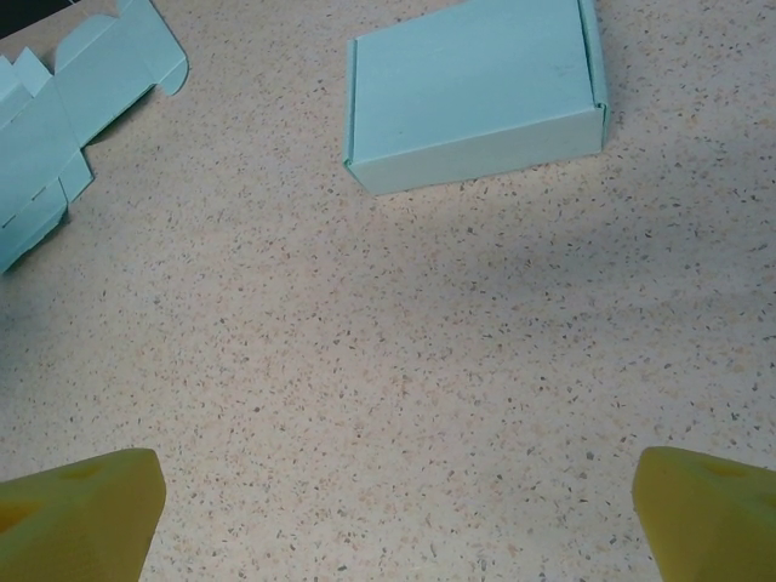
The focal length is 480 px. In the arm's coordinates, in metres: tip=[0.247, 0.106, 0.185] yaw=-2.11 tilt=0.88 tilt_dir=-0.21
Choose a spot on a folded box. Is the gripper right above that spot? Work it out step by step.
Folded box: pixel (473, 91)
Spot straight below the gripper: (517, 471)
Error right in the image ≈ 0.000 m
Error up in the image ≈ 0.208 m
Image right, in the arm's axes = (cos(yaw), sin(yaw)) = (cos(-2.11), sin(-2.11)) = (-0.513, -0.858)
Image up, in the arm's axes = (-sin(yaw), cos(yaw)) = (0.858, -0.513)
Move = error right · image right + error up · image up = 0.000 · (-0.513, -0.858) + 0.208 · (0.858, -0.513) = (0.178, -0.107) m
New position = tip + move = (0.247, 0.106) + (0.178, -0.107) = (0.425, -0.001) m
Length of the move = √(0.178² + (-0.107)²) = 0.208 m
Lined up (within 0.02 m)? 0.208 ≥ 0.02, so no
